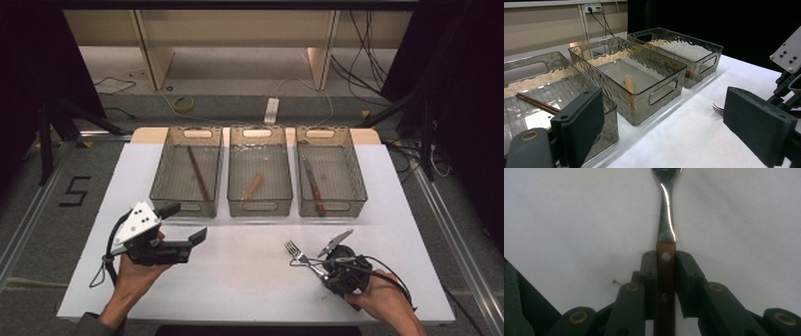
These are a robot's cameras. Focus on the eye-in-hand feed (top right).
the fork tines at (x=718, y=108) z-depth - 0.327 m.
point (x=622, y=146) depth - 0.247 m.
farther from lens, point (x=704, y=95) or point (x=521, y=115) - Point (x=704, y=95).
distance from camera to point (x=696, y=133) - 0.273 m.
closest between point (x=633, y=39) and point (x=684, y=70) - Point (x=684, y=70).
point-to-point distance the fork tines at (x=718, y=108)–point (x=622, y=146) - 0.213 m.
